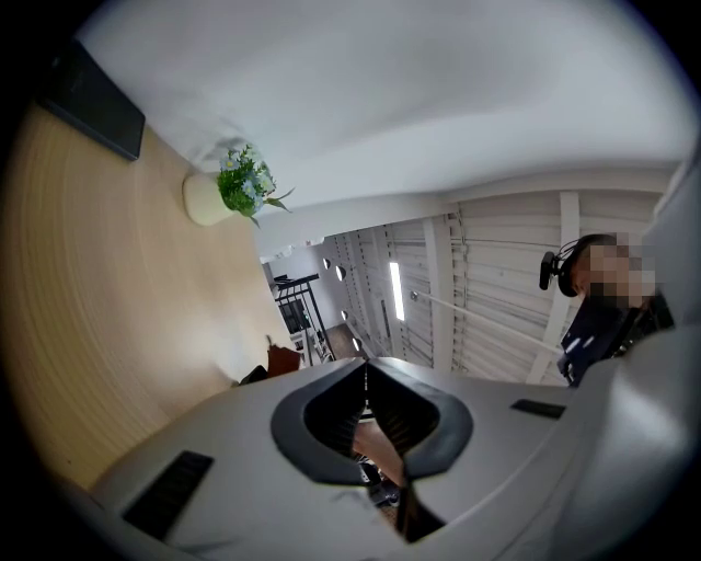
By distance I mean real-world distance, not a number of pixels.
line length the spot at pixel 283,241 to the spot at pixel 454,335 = 10.5ft
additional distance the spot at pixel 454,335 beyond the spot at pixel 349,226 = 4.6ft
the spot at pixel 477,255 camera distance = 6.4ft
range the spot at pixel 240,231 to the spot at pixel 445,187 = 5.6ft
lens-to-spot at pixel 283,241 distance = 4.0ft
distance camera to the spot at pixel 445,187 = 4.7ft
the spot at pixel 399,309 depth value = 10.6ft
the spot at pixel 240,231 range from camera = 1.8ft
